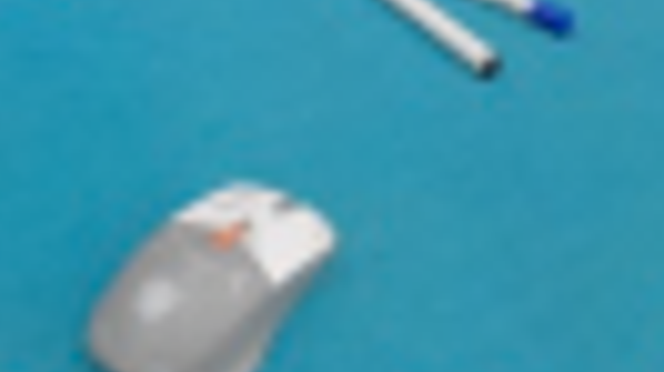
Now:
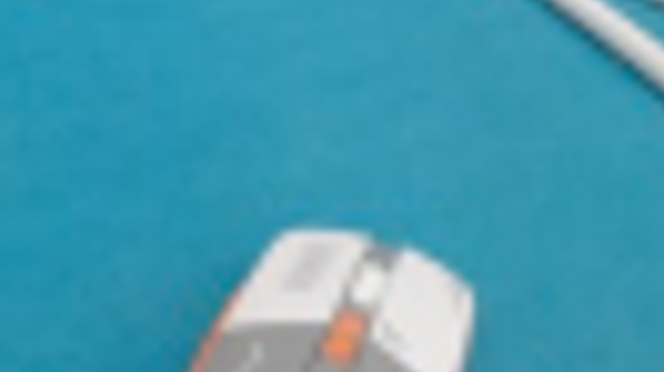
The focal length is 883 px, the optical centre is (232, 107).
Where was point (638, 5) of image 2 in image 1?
[458, 1]
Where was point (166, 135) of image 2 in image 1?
[122, 100]
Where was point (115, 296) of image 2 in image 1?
[93, 188]
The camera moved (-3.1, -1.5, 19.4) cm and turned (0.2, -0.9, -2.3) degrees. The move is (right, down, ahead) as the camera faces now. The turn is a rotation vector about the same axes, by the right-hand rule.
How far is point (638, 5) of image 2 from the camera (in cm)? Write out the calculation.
In image 1: (458, 1)
Lens distortion: too large to triangulate
Estimated depth ≈ 41.7 cm
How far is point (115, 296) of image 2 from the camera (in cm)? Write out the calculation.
In image 1: (93, 188)
Lens distortion: small
With the camera's turn undone = (93, 188) rotated by (-0.2, 0.9, 2.3) degrees = (104, 186)
Parallax in y = 186 − 296 = -110 px
Pixels from centre = 186 − 107 = 79 px
Depth = (focal length × move down − pixels from centre × move ahead) / parallax = (883 × (-1.5) − 79 × 19.4) / (-110) = (-1324.5 − 1532.6) / (-110) = -2857.1 / (-110) = 26.0 cm
